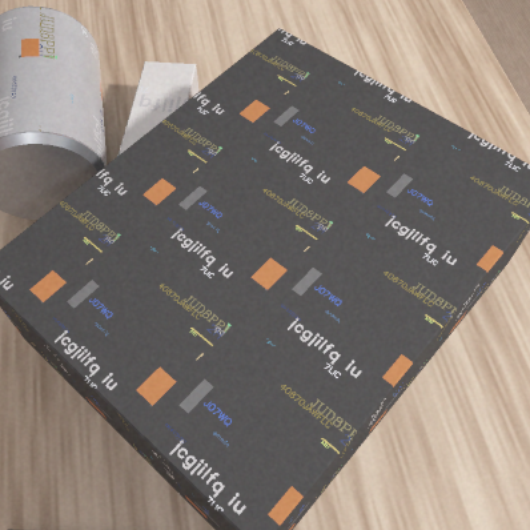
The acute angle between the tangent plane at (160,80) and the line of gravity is 90°.
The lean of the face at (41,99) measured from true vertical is 72°.
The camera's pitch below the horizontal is 59°.
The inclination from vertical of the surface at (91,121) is 25°.
